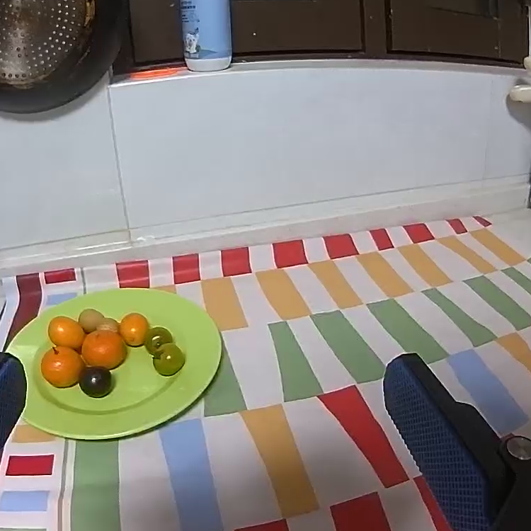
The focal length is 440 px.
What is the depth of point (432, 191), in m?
0.613
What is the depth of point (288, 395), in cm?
35.5
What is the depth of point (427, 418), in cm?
8.1
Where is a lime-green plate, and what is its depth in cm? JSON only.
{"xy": [144, 398], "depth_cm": 35.8}
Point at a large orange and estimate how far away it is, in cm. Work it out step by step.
Position in the image: (105, 350)
Edges: (83, 344), (126, 353)
Apparent size = √((126 − 83)² + (353 − 344)²) = 44 px
Real size ≈ 4.2 cm
Distance from the camera = focal length × real size ÷ apparent size = 440 × 4.2 ÷ 44 = 42.0 cm
